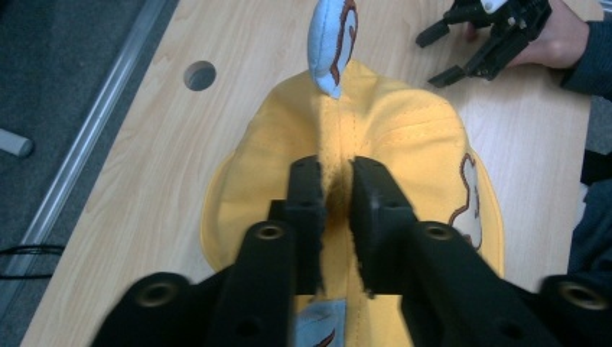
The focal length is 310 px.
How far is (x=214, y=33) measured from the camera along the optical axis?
47.4 centimetres

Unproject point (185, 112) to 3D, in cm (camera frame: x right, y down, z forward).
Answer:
(-17.3, -8.9, 44.9)

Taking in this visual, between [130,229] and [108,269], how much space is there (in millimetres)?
58

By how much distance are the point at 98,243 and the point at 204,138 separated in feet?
0.652

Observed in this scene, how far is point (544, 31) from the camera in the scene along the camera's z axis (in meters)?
0.350

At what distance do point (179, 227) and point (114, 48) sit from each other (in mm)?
1197

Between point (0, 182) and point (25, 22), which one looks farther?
point (25, 22)

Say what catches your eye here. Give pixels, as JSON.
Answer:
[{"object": "yellow crown", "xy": [335, 190]}]

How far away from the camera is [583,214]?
40.0cm

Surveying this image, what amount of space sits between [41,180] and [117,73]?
48.9 cm

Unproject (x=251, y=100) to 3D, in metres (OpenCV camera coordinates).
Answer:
(-0.076, -0.103, 0.442)

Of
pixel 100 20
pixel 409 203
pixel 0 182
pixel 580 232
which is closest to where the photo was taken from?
pixel 409 203

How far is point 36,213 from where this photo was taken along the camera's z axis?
3.672 ft

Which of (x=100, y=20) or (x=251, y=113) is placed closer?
(x=251, y=113)

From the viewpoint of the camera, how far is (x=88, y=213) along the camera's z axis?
429mm

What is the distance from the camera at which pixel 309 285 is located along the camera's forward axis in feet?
0.276

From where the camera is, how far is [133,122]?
455mm

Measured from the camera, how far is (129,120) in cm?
45.6
